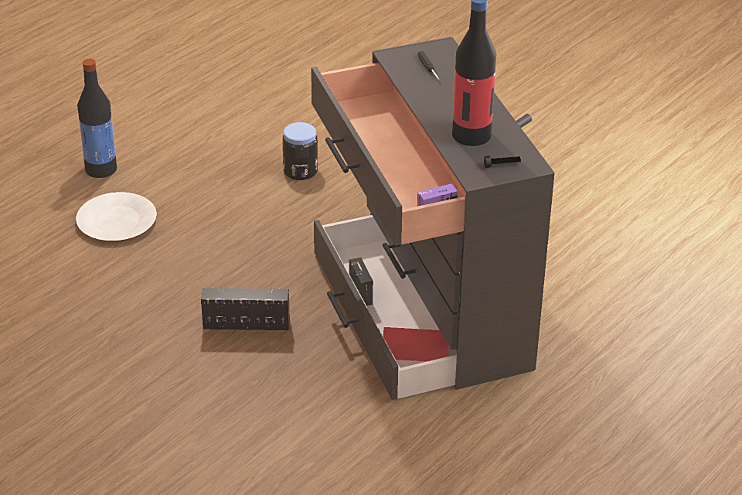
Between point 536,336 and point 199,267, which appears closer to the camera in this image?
point 536,336

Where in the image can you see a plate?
(116, 216)

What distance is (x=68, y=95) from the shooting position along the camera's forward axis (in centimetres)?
422.3

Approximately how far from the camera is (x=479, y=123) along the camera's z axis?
315.1 cm

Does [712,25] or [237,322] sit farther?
[712,25]

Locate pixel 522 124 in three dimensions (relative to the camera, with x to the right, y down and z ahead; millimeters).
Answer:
(369, -299, 4027)

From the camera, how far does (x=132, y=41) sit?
443.2 centimetres

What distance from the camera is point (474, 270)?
3.19m

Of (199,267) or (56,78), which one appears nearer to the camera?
(199,267)

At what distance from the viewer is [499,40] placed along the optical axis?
445.2 cm

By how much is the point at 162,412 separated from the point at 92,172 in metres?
0.84

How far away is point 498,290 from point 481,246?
0.427 feet

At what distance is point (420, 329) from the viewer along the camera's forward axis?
3.44 m

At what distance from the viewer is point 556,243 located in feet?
12.34

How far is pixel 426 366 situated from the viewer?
10.898ft

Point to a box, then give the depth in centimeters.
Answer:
(362, 280), 353.0 centimeters

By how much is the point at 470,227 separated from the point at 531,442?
18.33 inches

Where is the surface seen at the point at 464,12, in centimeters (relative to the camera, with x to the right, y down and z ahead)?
(26.0, -64.9, 456.6)

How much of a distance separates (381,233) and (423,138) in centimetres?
42.3
